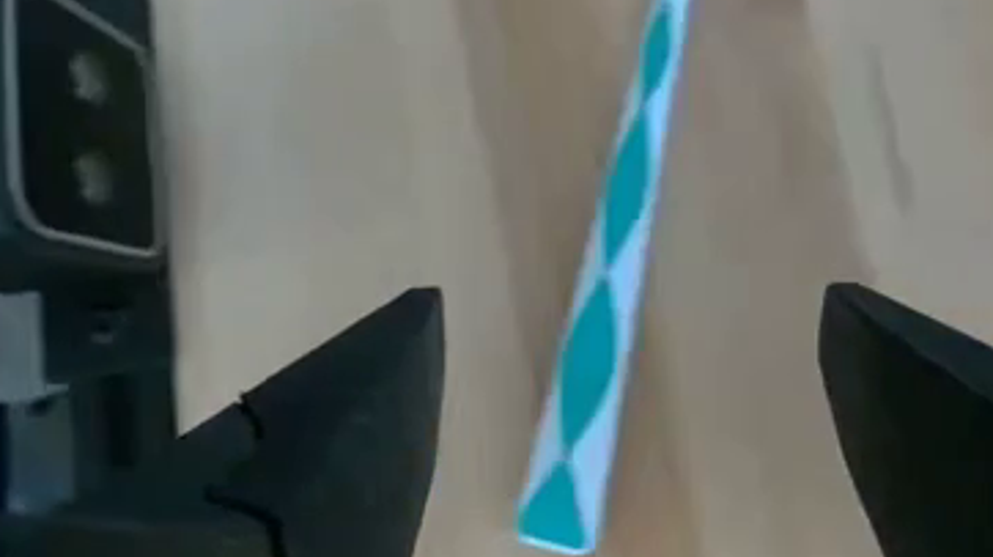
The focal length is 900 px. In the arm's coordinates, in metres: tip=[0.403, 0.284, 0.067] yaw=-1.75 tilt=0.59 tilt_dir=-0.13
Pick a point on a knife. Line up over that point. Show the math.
Knife: pixel (624, 215)
Spot straight below the gripper: (635, 353)
Error right in the picture ≈ -0.002 m
Error up in the picture ≈ 0.027 m
Picture right, in the arm's axes = (cos(yaw), sin(yaw)) = (cos(-1.75), sin(-1.75)) = (-0.178, -0.984)
Picture up, in the arm's axes = (-sin(yaw), cos(yaw)) = (0.984, -0.178)
Move = error right × picture right + error up × picture up = -0.002 × (-0.178, -0.984) + 0.027 × (0.984, -0.178) = (0.027, -0.003) m
New position = tip + move = (0.403, 0.284) + (0.027, -0.003) = (0.430, 0.281) m
Distance to move = √(0.027² + (-0.003)²) = 0.027 m
Lined up already (within 0.02 m)? 0.027 ≥ 0.02, so no
